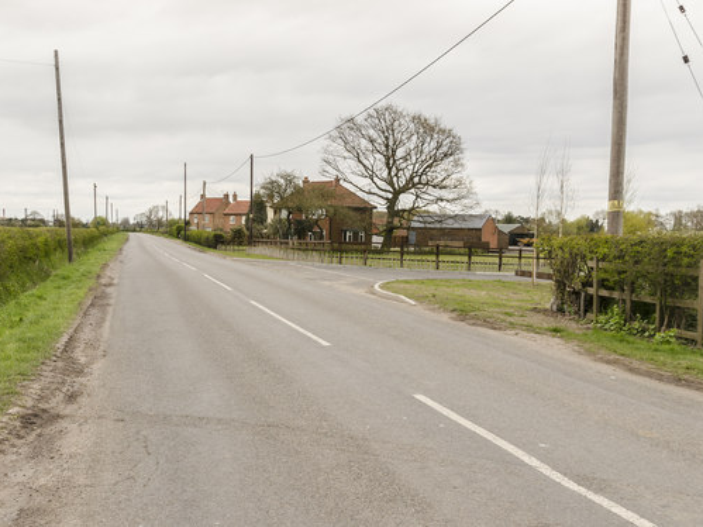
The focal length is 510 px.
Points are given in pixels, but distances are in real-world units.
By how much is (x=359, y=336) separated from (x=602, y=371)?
4.02 meters

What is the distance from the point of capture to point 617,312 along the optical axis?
1032 cm

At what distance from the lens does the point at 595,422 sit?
5.27m

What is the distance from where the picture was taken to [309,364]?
292 inches

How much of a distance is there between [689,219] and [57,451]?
83585mm

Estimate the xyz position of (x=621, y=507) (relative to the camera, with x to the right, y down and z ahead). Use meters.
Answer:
(1.86, 1.68, 3.58)

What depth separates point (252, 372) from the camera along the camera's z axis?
22.8 feet

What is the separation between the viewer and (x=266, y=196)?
57.2 meters

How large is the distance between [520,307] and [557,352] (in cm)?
493

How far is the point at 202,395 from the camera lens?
19.7 ft

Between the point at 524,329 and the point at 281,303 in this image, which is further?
the point at 281,303

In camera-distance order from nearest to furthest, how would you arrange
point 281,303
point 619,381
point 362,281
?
point 619,381, point 281,303, point 362,281

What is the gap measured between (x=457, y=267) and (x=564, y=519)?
87.6ft

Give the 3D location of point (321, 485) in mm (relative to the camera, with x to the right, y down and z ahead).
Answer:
(-224, 1663, 3822)

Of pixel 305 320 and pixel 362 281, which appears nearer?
pixel 305 320

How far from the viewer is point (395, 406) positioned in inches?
221

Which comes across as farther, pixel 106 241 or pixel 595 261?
pixel 106 241

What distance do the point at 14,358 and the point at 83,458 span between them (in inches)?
144

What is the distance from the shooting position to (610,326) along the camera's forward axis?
10288mm

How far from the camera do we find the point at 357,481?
3890 mm

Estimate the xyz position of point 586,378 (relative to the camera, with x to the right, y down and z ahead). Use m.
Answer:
(3.17, 1.55, 7.00)

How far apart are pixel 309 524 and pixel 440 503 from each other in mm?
934

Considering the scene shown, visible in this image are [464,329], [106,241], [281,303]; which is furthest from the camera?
[106,241]
